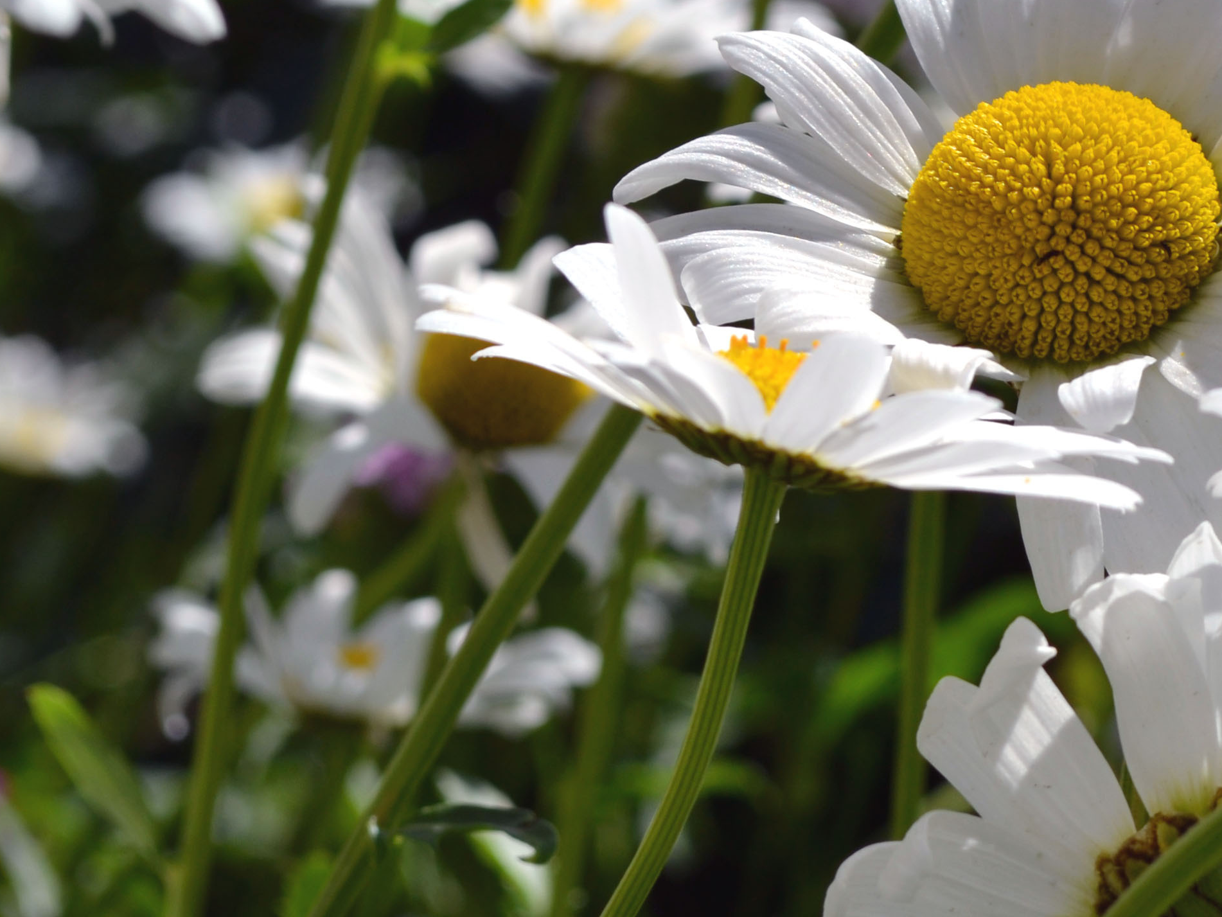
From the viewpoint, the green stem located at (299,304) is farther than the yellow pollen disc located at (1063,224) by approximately 5 cm.
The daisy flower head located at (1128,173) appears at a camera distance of 26 cm.
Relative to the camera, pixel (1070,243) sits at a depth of 26 cm.
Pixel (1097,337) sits 26 cm from the camera.
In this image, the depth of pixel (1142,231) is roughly 26 cm.
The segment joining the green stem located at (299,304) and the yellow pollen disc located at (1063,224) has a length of 8 cm.
